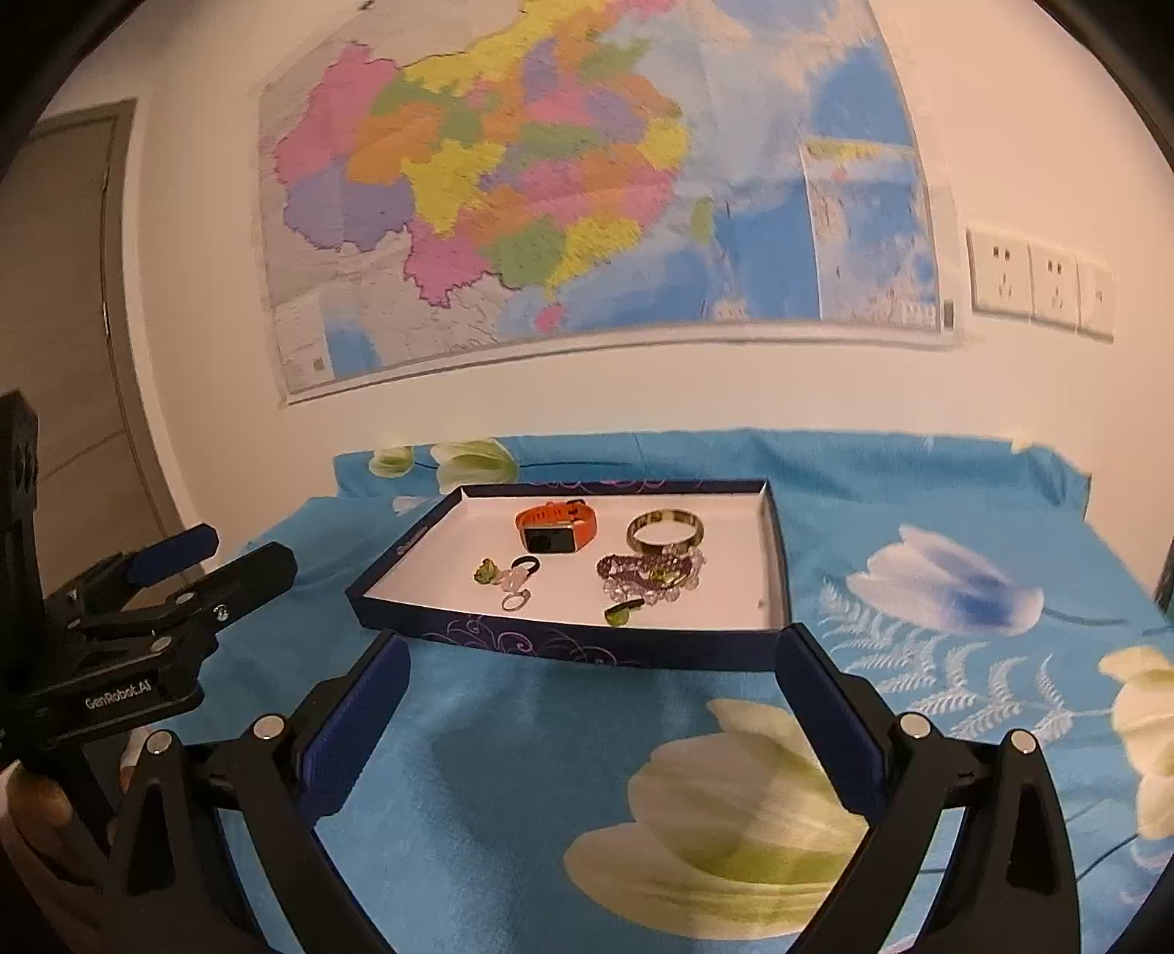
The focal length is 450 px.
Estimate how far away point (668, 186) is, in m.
0.347
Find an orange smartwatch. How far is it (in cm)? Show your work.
Pixel: (552, 528)
Edges: (519, 531), (596, 523)
Size in the image = sqrt((596 - 519)**2 + (531 - 523)**2) = 77 px
Real size ~ 6.3 cm
Distance = focal length * real size / size in the image = 450 * 6.3 / 77 = 36.8 cm
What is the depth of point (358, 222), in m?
0.451
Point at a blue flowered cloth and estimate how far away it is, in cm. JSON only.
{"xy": [532, 806], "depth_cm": 17.1}
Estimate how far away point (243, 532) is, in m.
0.881
